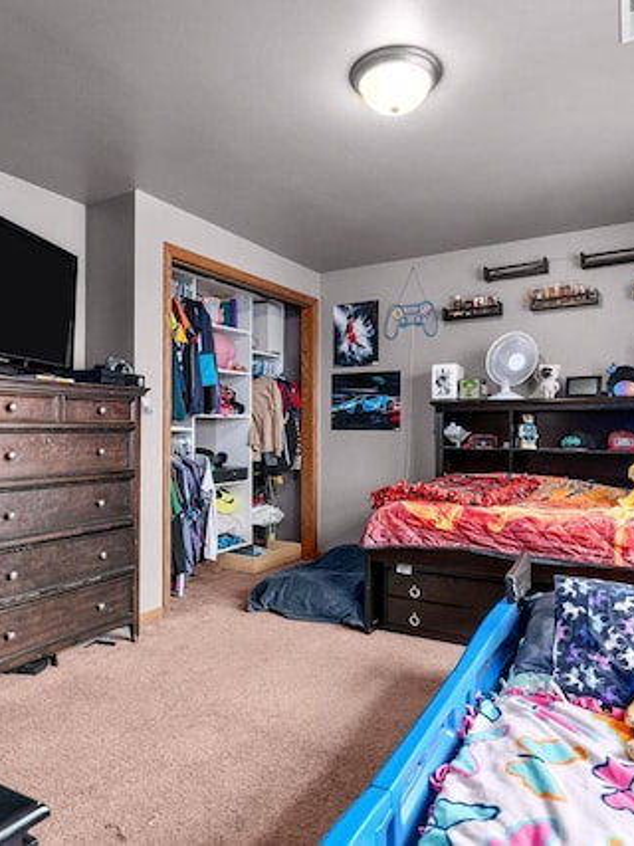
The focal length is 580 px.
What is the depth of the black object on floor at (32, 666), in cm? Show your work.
Opposite edges: (9, 673), (57, 655)
Physical span ≈ 22.7 cm
Span in pixels = √((57 - 9)² + (673 - 655)²) = 51 px
Depth = focal length · physical span / span in pixels = 580 · 22.7 / 51 = 258.2 cm
